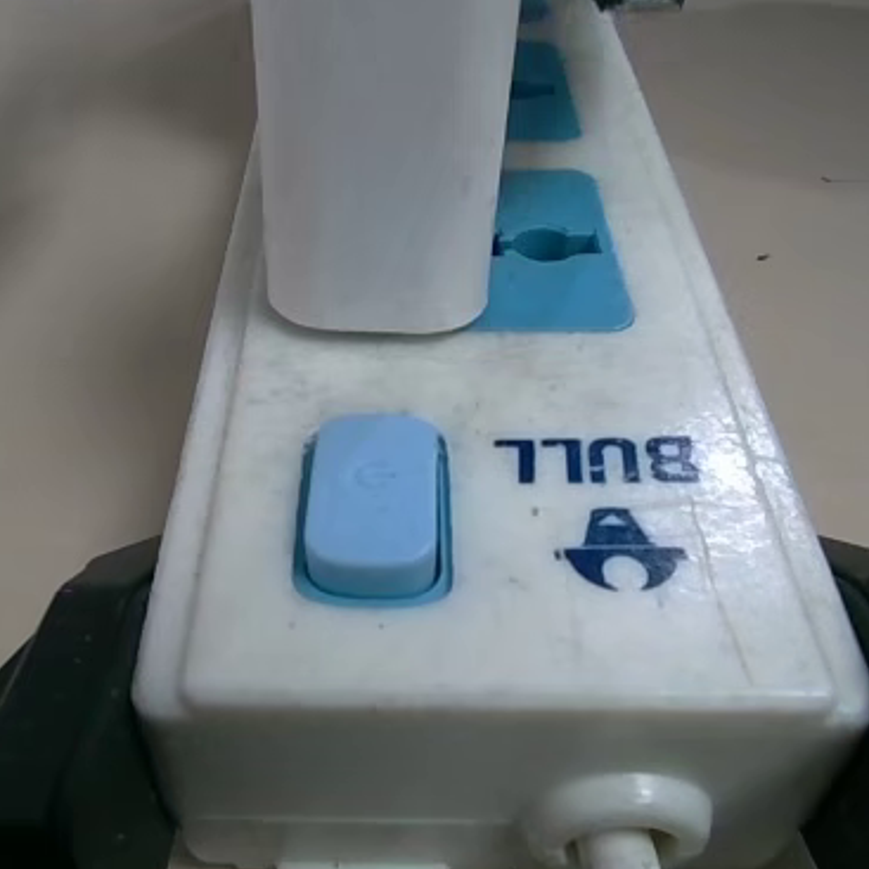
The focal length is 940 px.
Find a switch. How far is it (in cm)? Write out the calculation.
Position in the image: (372, 531)
Opposite edges: (304, 505), (439, 509)
Apparent span = sqrt((439 - 304)^2 + (509 - 505)^2) = 135 px
Real span: about 1.1 cm
Depth = focal length * real span / apparent span = 940 * 1.1 / 135 = 7.7 cm
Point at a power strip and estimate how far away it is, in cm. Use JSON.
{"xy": [631, 661], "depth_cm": 7.0}
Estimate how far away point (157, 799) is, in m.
0.078
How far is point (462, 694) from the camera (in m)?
0.069
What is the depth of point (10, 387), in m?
0.139
